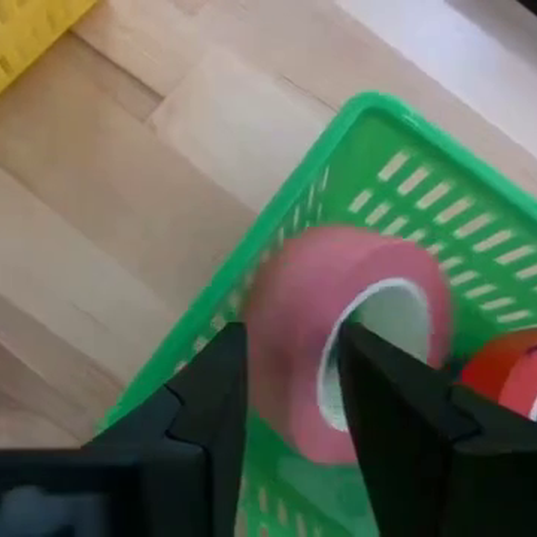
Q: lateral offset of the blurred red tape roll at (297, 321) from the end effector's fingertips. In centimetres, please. left 0.1
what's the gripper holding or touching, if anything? its fingers are around one side of a pink roll of tape, with one finger reaching into the hole.
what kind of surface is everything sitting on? a light wood-plank surface
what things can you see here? a green plastic basket, a pink tape roll, a red-orange object, part of something yellow with holes, and black gripper fingers.
